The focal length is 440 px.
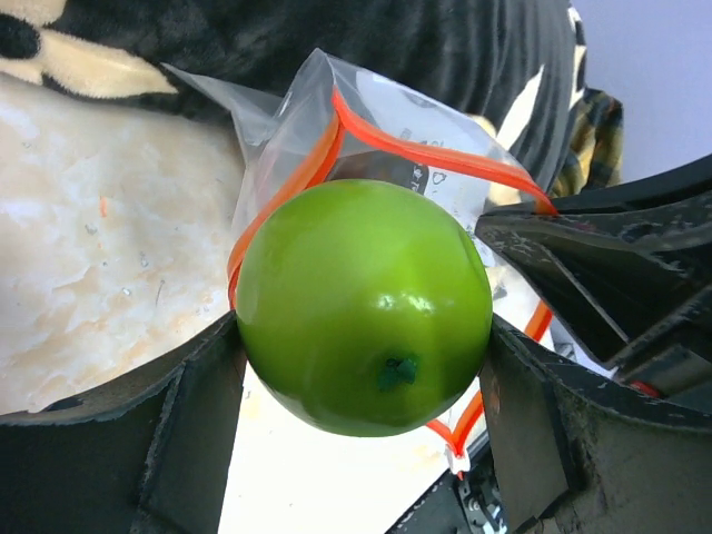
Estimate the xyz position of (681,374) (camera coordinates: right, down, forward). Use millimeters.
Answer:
(98, 33, 132)

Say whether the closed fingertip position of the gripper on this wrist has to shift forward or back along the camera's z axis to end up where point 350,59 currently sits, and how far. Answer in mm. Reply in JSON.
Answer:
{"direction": "forward", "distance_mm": 132}

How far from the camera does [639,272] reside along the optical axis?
0.450 feet

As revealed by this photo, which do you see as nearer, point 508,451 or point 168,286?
point 508,451

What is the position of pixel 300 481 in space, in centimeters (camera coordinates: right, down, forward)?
(-5.2, 18.2, 36.8)

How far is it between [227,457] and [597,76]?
2.461 feet

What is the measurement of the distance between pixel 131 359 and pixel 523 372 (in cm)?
27.7

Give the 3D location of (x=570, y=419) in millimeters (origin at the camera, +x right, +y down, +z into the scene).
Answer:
(37, 27, 77)

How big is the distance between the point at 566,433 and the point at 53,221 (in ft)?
1.02

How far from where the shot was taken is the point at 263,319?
110 mm

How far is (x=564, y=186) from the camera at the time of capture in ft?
1.97

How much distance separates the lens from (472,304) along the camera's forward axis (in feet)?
0.37

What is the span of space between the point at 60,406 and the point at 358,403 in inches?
2.46

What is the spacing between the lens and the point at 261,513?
0.34 m

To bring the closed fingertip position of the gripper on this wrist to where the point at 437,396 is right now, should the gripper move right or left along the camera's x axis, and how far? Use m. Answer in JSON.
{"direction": "right", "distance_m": 0.019}

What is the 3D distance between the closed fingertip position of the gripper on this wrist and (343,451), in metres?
0.30

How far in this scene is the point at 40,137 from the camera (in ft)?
0.91

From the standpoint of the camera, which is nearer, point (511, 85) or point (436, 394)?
point (436, 394)

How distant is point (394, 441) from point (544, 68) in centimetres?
38.7

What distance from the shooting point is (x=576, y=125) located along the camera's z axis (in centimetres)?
57.9

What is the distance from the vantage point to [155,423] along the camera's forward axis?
7.9 centimetres

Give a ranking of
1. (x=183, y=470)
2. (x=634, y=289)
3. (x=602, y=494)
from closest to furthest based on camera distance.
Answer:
(x=602, y=494) < (x=183, y=470) < (x=634, y=289)

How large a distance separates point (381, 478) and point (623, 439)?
412 mm

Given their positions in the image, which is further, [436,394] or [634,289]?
[634,289]

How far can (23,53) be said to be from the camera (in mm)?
240

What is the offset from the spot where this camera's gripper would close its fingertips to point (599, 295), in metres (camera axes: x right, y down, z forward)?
(0.085, -0.009, 0.006)

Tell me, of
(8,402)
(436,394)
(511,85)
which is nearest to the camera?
(436,394)
